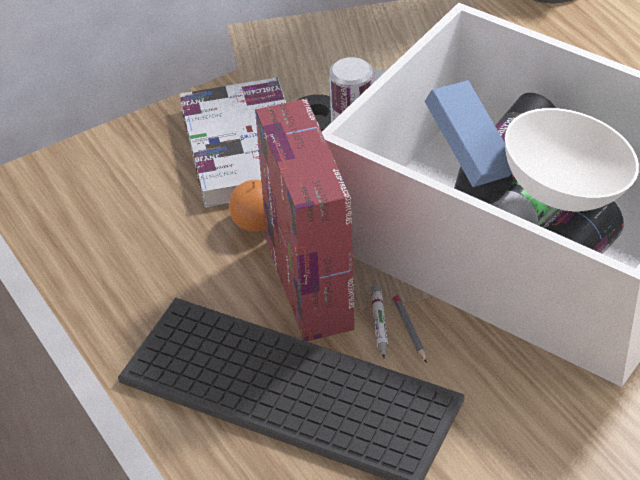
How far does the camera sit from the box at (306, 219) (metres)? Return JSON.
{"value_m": 1.52}
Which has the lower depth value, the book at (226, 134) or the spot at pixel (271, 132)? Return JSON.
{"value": "spot at pixel (271, 132)"}
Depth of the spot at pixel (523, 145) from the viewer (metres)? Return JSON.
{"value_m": 1.68}
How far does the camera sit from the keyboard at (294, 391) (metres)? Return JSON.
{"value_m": 1.58}
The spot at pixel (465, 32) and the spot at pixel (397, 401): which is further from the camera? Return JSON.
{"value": "spot at pixel (465, 32)"}
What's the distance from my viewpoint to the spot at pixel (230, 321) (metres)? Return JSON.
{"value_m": 1.65}
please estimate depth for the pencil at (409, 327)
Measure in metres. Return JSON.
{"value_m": 1.65}
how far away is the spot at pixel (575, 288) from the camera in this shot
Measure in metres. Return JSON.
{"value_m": 1.53}
